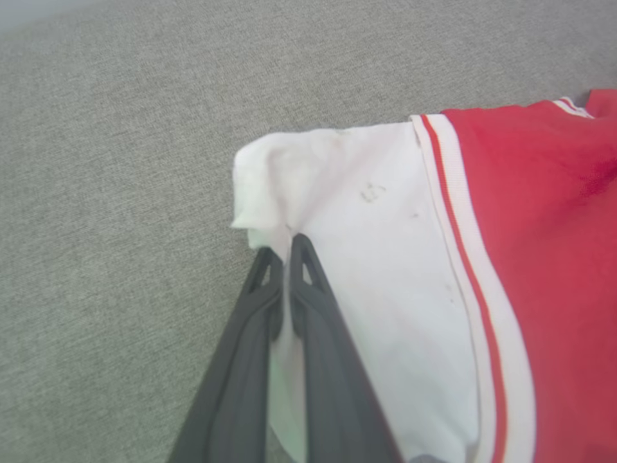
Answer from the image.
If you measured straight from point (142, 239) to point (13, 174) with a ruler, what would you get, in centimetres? ~8.0 cm
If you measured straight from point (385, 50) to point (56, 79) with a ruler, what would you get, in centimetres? ~20.3 cm
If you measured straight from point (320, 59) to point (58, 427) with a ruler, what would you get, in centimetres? ~22.5 cm
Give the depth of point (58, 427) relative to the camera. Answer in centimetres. It's 11.8 cm away.
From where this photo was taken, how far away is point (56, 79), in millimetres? Roughly 175 mm from the viewpoint.
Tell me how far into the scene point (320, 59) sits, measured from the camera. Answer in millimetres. Depth: 192 mm.
